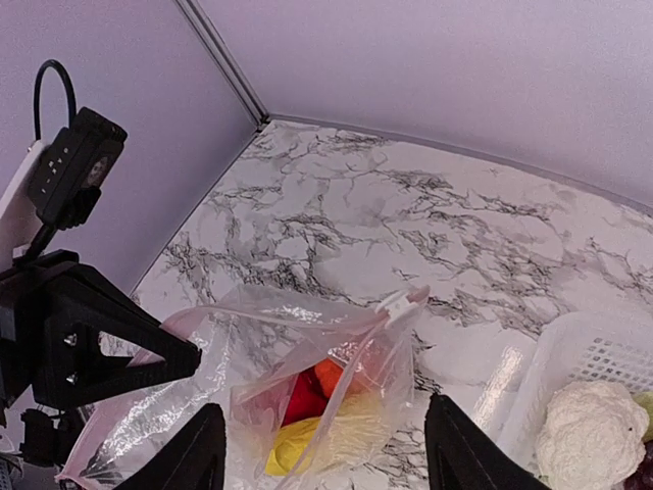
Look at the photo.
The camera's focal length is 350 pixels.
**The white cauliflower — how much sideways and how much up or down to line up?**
21 cm to the right and 14 cm down, roughly.

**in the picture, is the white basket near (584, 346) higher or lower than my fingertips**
In the picture, the white basket near (584, 346) appears higher than the fingertips.

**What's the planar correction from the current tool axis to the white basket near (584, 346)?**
To line the gripper up with the white basket near (584, 346) in its own frame, it should move 22 cm to the right and 9 cm down.

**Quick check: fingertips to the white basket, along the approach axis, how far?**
That'd be 11 cm.

